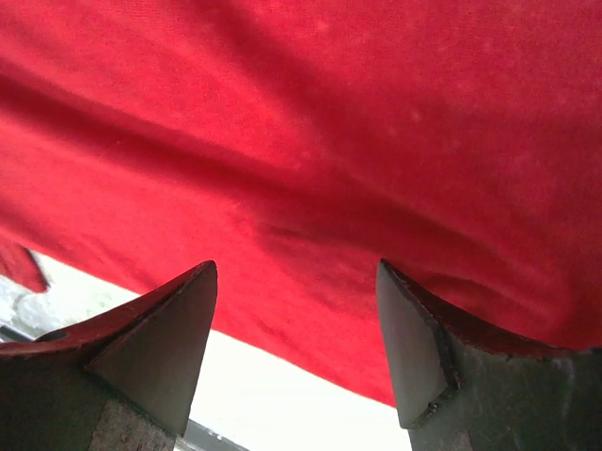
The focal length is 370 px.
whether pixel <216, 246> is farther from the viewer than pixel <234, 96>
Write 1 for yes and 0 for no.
1
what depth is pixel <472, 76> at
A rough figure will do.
4 inches
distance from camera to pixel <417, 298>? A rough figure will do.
4 inches
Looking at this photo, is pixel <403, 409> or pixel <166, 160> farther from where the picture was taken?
pixel <166, 160>
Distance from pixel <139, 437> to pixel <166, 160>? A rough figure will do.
4 inches
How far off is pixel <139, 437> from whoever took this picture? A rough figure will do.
3 inches
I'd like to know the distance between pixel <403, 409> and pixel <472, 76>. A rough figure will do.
4 inches
